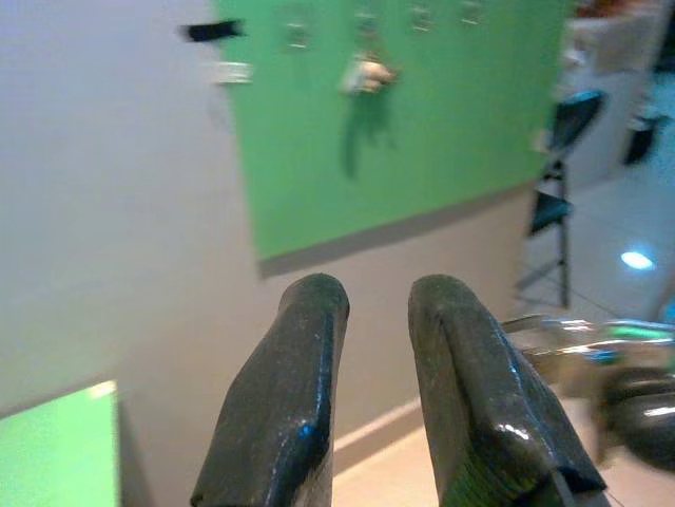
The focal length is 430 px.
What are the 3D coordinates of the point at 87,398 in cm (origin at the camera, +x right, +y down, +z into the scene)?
(-35.2, 19.9, 59.5)

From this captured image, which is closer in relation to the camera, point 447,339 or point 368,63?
point 447,339

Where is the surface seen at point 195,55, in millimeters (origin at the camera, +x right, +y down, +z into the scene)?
(-163, -227, 483)

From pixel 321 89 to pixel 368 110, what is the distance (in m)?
0.081

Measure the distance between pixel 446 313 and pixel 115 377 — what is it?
2.140 ft

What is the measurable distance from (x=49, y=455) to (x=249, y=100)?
1.665 feet

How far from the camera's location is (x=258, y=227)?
0.616 meters

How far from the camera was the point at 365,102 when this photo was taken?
23.68 inches

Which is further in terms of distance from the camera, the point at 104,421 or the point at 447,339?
the point at 104,421

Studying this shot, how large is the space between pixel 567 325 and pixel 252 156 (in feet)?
1.368

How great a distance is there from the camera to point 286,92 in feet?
1.785

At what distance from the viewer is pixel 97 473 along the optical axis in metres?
0.508

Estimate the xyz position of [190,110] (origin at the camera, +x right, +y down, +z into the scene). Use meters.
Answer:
(-0.177, -0.172, 0.507)

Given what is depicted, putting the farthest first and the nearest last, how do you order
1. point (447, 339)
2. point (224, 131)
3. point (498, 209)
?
1. point (498, 209)
2. point (224, 131)
3. point (447, 339)

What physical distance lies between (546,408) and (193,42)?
52.8 cm

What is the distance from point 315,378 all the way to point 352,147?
23.06 inches

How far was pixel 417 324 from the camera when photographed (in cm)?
8.6

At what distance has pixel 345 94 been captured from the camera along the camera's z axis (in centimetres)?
57.8

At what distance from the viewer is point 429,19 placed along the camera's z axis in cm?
58.7

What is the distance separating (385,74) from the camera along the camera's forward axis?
0.575 m

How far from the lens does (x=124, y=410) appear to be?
2.095 feet

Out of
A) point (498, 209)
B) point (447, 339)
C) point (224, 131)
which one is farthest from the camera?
point (498, 209)
